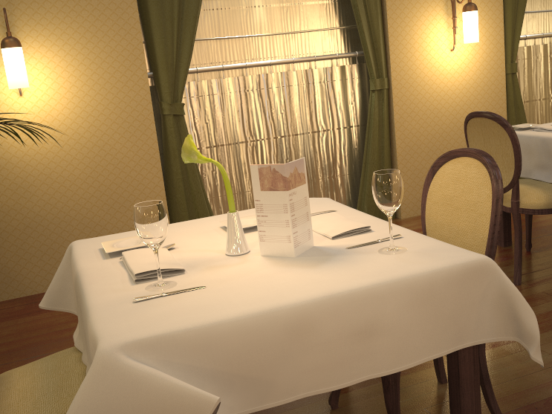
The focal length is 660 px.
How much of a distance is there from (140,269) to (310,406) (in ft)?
3.45

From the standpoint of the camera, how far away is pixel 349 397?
2.59 meters

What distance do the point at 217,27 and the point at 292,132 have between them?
0.95 meters

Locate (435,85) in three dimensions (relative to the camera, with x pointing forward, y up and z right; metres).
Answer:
(5.19, 0.96, 1.27)

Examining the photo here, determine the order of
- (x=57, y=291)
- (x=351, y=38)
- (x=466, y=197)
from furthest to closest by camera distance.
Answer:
(x=351, y=38)
(x=57, y=291)
(x=466, y=197)

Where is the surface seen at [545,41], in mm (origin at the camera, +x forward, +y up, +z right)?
(5778, 1478, 2404)

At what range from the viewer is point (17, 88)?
3878mm

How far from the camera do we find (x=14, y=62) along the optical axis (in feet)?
12.6

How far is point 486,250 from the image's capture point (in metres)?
2.14

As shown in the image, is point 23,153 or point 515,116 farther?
point 515,116

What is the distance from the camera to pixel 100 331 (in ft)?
4.94

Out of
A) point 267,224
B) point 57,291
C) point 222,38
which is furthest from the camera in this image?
point 222,38

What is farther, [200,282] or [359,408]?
[359,408]

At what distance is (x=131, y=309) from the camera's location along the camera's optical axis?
5.33ft

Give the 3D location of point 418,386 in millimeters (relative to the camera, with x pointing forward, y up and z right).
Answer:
(2606, -715, 570)

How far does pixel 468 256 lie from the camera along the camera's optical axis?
1.73 metres

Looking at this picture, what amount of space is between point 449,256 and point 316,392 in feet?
1.66

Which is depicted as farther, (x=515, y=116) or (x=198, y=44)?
(x=515, y=116)

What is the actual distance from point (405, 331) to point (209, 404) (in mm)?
550

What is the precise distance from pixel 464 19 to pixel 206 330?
4.10m

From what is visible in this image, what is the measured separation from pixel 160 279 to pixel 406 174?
12.3 feet

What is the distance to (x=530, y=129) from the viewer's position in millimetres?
4051

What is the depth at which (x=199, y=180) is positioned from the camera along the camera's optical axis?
4695mm
